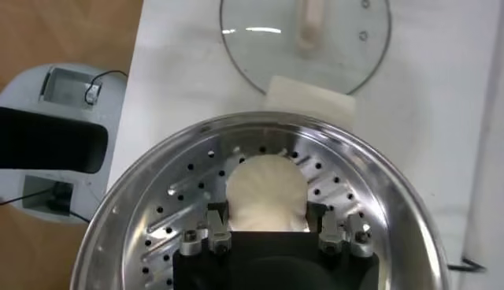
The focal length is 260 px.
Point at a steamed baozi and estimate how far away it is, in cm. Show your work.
Position in the image: (264, 195)
Edge pixels: (226, 193), (307, 193)
Apparent size = 307 - 226 = 81 px
Physical size ~ 7.2 cm
Depth = focal length * physical size / apparent size = 260 * 7.2 / 81 = 23.1 cm
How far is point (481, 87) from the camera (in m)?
0.433
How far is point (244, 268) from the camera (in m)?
0.131
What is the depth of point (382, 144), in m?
0.424
